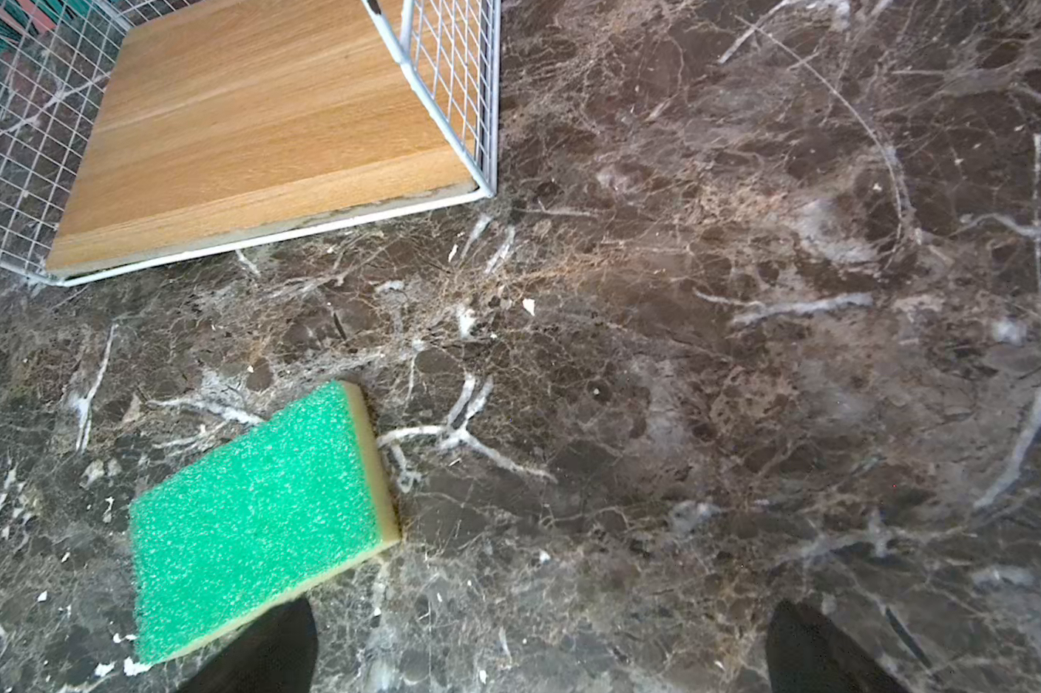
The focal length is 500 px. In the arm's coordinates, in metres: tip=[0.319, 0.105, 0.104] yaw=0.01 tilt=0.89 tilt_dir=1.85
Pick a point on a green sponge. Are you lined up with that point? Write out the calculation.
Green sponge: at (259, 519)
Where the gripper would land if lowered straight down: (613, 598)
Gap right in the image ≈ -0.144 m
Gap up in the image ≈ 0.027 m
Image right, in the arm's axes = (cos(yaw), sin(yaw)) = (cos(0.01), sin(0.01)) = (1.000, 0.010)
Image up, in the arm's axes = (-sin(yaw), cos(yaw)) = (-0.010, 1.000)
Move = gap right × image right + gap up × image up = -0.144 × (1.000, 0.010) + 0.027 × (-0.010, 1.000) = (-0.144, 0.026) m
Target = tip + move = (0.319, 0.105) + (-0.144, 0.026) = (0.175, 0.131) m
Length of the move = √((-0.144)² + 0.026²) = 0.146 m
Lined up (within 0.02 m)? 0.146 ≥ 0.02, so no
